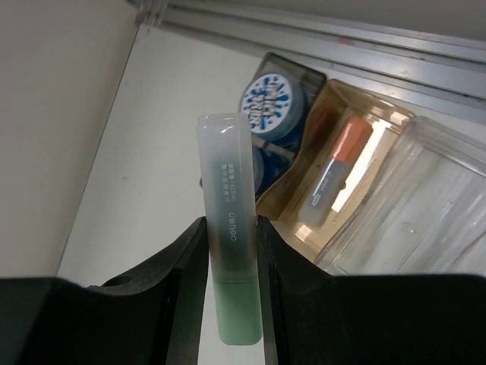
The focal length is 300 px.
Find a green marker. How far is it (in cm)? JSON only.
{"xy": [226, 175], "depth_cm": 12.9}
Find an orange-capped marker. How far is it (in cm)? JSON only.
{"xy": [334, 175], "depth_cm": 29.4}
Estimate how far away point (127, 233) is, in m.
0.515
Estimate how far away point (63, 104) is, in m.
0.548
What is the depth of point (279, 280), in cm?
7.3
